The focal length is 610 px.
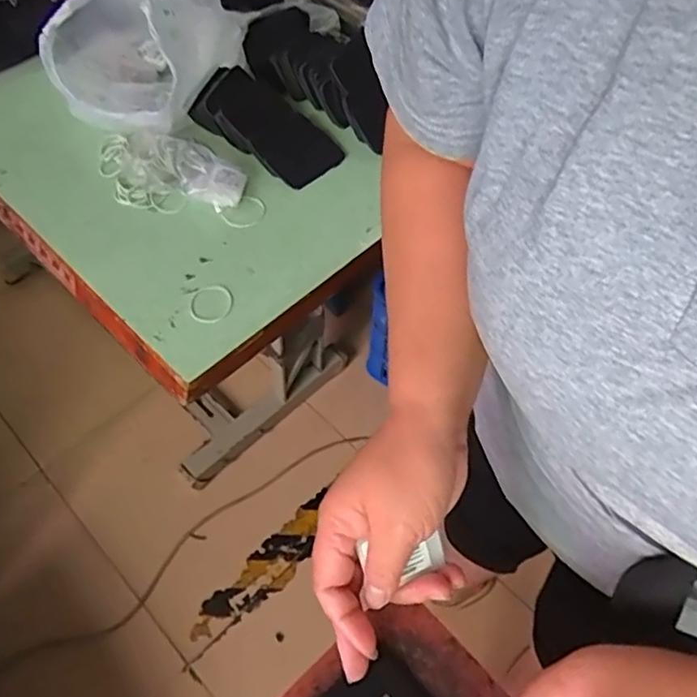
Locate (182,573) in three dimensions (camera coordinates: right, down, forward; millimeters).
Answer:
(-309, 416, 1147)

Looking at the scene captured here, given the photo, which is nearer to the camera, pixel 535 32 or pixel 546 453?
pixel 535 32

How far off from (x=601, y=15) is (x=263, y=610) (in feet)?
3.655

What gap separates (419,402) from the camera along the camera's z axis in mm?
341

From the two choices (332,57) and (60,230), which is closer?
(60,230)

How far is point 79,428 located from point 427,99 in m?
1.110

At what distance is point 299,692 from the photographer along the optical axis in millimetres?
357

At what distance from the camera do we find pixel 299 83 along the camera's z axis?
0.756 metres

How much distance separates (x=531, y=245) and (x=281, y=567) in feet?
3.404

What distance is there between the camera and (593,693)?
0.938 ft

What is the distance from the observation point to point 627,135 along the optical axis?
206mm

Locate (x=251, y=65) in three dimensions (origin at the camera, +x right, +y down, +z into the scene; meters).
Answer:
(-0.126, -0.367, 0.773)

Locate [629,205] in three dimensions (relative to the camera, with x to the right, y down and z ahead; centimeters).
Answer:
(9.9, -5.0, 21.4)

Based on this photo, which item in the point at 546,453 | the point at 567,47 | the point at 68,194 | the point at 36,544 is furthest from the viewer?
the point at 36,544

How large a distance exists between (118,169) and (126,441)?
66.8 cm

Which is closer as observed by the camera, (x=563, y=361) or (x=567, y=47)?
(x=567, y=47)

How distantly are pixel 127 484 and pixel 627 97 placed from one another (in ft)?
3.848

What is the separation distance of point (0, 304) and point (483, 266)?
1.508 metres

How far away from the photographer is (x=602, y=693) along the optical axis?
284 mm

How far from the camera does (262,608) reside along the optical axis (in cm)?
112.3

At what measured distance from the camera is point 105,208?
66.0cm

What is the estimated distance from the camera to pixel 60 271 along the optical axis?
646 mm

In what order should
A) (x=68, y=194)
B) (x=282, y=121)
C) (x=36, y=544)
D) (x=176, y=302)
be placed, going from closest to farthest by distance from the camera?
(x=176, y=302), (x=68, y=194), (x=282, y=121), (x=36, y=544)
